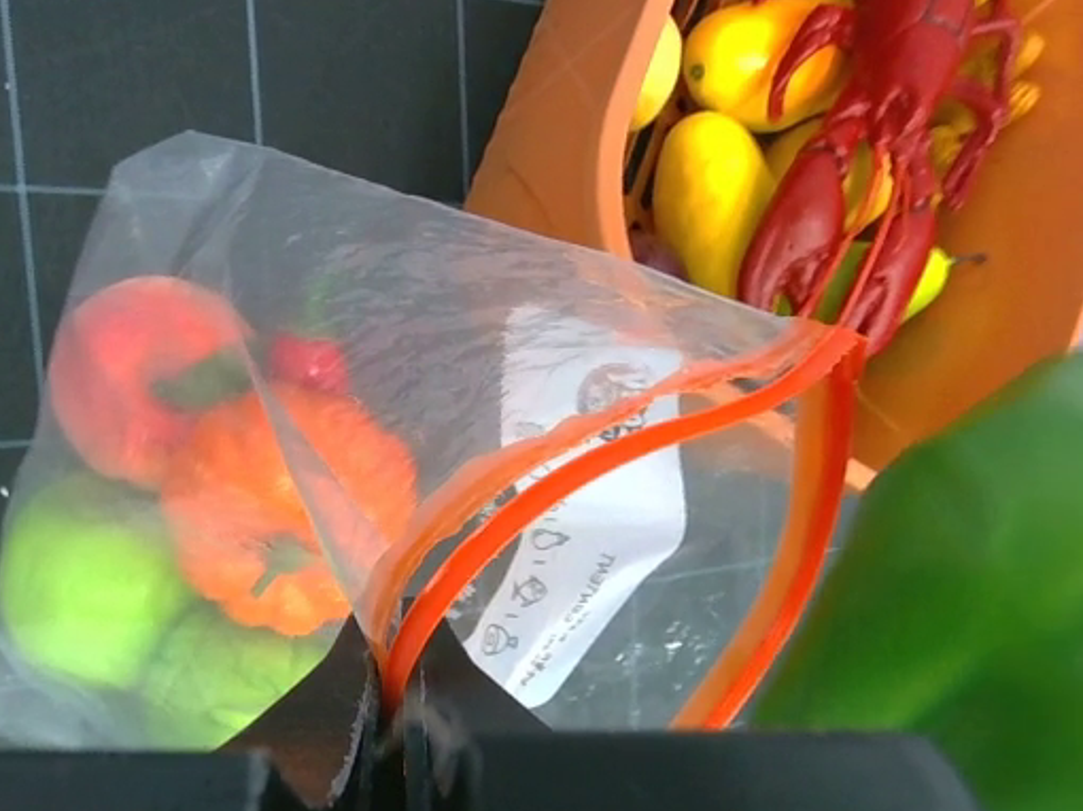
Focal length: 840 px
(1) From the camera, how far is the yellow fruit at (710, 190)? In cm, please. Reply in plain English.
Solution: From the look of it, the yellow fruit at (710, 190) is 40.9 centimeters from the camera.
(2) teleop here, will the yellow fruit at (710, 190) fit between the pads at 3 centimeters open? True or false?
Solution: false
